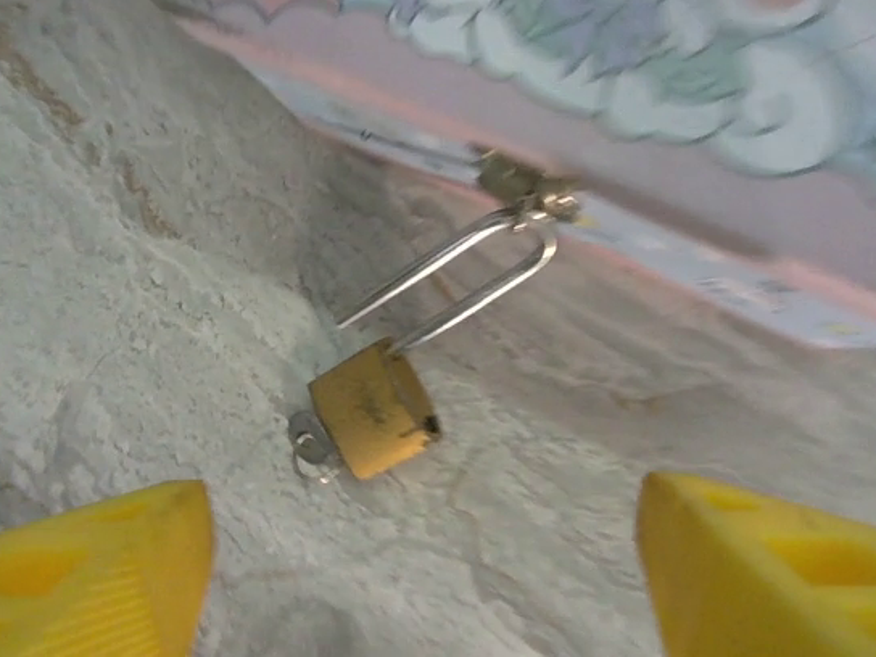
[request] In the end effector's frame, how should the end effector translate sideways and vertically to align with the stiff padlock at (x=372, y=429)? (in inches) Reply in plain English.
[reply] To center the stiff padlock at (x=372, y=429) on the tool axis, the gripper moves 0.5in left and 1.3in down.
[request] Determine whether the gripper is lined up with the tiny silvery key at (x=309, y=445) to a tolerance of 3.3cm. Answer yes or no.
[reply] No
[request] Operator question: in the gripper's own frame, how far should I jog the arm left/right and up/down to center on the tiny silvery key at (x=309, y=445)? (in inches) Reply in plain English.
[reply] The sideways and vertical offset from the gripper's axis to the tiny silvery key at (x=309, y=445) is 1.2in left and 1.8in down.
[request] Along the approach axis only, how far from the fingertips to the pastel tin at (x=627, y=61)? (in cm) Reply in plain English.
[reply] Along the tool axis, the pastel tin at (x=627, y=61) sits beyond the tool tip by 3.6cm.
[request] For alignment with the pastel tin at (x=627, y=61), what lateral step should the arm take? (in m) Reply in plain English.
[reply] Measured left/right from the fingertips, the pastel tin at (x=627, y=61) sits 0.032m right.
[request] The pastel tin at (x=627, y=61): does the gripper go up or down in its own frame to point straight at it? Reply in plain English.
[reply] In the gripper's frame, the vertical direction toward the pastel tin at (x=627, y=61) is up.
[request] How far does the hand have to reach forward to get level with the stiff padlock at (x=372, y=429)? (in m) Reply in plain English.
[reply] The along-axis distance from the fingertips to the stiff padlock at (x=372, y=429) works out to 0.058m.
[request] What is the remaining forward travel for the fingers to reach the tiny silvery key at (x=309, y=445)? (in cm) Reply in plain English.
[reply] The tiny silvery key at (x=309, y=445) lies ahead of the gripper tips, along the gripper axis, by 6.8cm.
